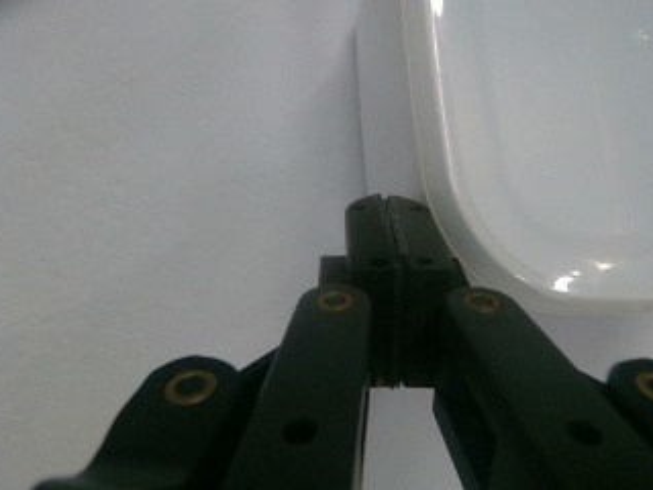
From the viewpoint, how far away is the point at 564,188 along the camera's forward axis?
0.543 ft

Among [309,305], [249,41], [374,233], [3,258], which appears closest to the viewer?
[309,305]

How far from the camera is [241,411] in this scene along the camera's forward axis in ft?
0.21

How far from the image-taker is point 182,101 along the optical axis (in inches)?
5.58

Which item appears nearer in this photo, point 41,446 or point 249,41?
point 41,446

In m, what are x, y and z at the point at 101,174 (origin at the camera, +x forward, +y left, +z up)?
(0.133, 0.066, 0.021)

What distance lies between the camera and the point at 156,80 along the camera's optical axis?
0.14 meters

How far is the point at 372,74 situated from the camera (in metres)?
0.15

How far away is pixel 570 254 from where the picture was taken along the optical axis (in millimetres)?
161

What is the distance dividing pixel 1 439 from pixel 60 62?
106 mm

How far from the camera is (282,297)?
0.451ft

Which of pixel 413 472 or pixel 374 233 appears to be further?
pixel 413 472

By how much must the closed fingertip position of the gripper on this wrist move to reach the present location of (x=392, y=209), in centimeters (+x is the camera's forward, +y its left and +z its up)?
(0.8, -0.6, 0.5)

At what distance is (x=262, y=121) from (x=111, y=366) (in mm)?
86

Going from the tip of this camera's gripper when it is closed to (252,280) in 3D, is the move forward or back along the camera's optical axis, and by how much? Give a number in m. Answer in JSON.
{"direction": "forward", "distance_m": 0.029}

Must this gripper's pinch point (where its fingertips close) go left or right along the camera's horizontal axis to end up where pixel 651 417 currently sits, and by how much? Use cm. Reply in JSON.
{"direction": "right", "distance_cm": 3.0}

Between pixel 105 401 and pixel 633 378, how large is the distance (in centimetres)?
12.3

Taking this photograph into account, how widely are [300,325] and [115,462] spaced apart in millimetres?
31

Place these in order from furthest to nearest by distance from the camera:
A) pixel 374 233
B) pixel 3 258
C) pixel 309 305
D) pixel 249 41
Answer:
pixel 249 41 > pixel 3 258 > pixel 374 233 > pixel 309 305

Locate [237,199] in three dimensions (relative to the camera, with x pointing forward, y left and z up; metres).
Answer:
(0.140, 0.027, 0.014)

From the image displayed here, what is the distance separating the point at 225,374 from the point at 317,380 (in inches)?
0.56

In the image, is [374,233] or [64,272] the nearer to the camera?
[374,233]

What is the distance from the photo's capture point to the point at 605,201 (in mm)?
167

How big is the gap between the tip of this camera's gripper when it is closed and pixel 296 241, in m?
0.04

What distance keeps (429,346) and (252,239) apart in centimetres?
7.2

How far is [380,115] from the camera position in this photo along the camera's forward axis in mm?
151

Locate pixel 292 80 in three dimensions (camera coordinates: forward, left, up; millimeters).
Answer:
(151, 11, 56)
